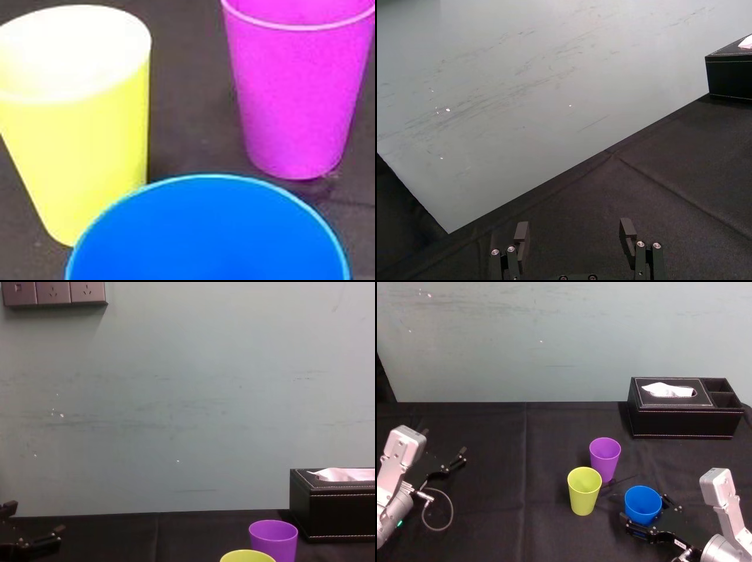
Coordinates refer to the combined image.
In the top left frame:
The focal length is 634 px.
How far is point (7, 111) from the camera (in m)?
0.206
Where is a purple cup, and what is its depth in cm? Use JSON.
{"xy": [300, 63], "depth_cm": 23.4}
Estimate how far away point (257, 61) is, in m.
0.242
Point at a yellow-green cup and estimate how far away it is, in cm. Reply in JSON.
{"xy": [63, 112], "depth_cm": 20.1}
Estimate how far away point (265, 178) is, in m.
0.281
